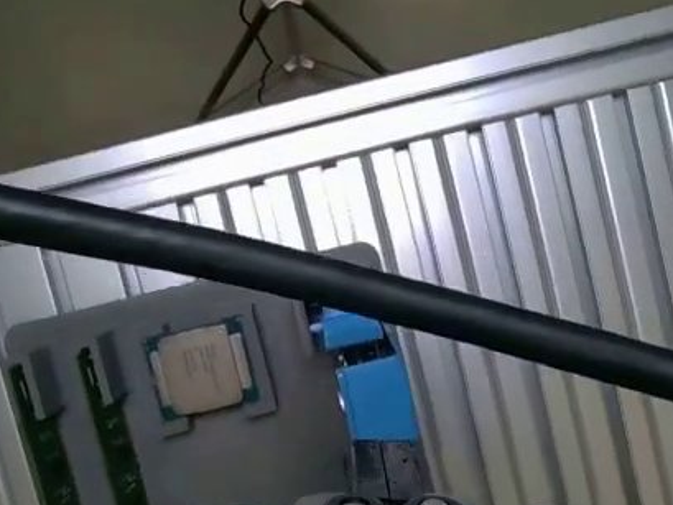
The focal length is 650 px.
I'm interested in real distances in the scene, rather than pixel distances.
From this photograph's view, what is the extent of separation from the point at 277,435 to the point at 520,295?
15.2cm

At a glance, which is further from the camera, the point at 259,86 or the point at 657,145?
the point at 259,86

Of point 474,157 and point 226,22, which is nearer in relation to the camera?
point 474,157

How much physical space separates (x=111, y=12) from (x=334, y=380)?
3.508 feet

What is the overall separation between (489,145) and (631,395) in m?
0.16

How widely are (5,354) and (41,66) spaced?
99.5cm

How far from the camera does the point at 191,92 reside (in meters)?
1.19

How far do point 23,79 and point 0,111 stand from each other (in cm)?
7.1

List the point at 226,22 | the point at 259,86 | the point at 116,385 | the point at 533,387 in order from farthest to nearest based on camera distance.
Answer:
the point at 226,22 → the point at 259,86 → the point at 533,387 → the point at 116,385

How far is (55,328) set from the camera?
342 mm

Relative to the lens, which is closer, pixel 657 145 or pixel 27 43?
pixel 657 145

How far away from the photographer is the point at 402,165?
1.160 ft

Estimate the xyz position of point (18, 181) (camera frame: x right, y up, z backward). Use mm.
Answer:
(-170, 38, -347)

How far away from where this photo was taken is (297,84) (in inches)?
44.14

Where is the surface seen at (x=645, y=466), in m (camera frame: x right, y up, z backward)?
(0.172, -0.119, -0.352)

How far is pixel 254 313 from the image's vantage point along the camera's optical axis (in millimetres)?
340

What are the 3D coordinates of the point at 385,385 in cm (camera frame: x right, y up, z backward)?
(1.5, -3.9, -18.9)

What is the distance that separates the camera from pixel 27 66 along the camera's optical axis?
119.0 cm

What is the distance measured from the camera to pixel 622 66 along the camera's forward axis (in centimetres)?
35.4

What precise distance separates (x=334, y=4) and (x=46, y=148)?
0.59 m

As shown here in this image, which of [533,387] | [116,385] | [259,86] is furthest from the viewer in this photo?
[259,86]

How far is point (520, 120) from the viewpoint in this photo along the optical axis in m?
0.35

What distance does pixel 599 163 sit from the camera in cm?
35.4
